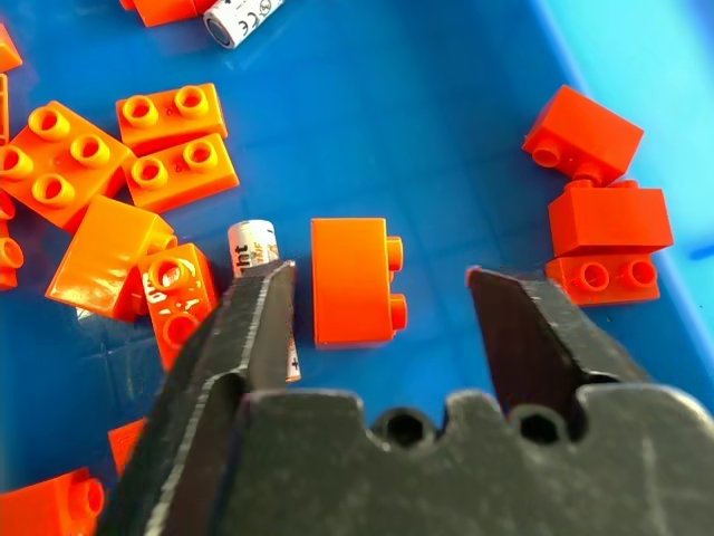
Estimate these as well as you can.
the orange brick at (351, 279) width across ... 2cm
the orange brick at (351, 279) z-depth ... 10cm
length (the orange brick at (351, 279)) ... 3cm
